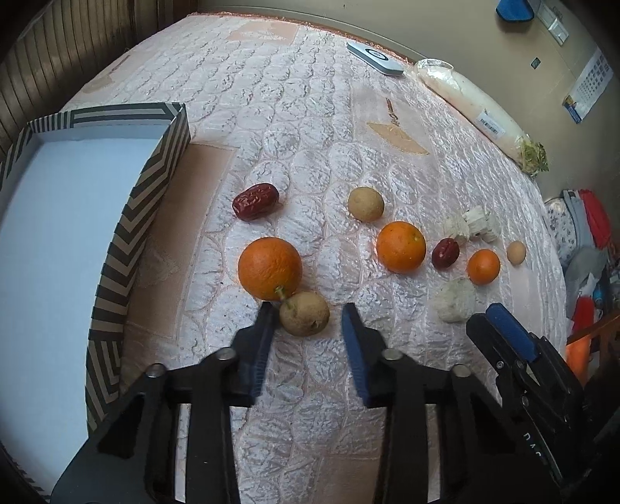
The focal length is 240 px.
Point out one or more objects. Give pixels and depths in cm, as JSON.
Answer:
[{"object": "bed", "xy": [310, 116], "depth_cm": 19.5}, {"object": "striped box", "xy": [155, 186], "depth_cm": 11.6}, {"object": "small brown fruit", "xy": [304, 313], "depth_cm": 11.3}]

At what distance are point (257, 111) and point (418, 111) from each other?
22.9 cm

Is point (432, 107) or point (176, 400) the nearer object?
point (176, 400)

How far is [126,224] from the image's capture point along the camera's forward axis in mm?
93

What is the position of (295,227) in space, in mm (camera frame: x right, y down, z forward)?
(-7, -16, 150)

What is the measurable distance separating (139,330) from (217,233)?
75mm

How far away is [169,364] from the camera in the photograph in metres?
0.103

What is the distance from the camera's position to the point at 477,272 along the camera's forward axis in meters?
0.162

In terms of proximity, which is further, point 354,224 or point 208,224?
point 354,224

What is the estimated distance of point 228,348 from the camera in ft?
0.267

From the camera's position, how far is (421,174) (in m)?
0.205

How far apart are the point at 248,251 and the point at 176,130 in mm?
94

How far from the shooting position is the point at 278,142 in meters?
0.172

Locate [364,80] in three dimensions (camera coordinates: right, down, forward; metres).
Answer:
(0.079, -0.236, 0.255)

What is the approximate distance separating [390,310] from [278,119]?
0.176m

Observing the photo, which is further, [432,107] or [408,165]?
[432,107]

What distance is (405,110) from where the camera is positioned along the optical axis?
0.250m

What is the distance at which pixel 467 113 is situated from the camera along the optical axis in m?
0.297
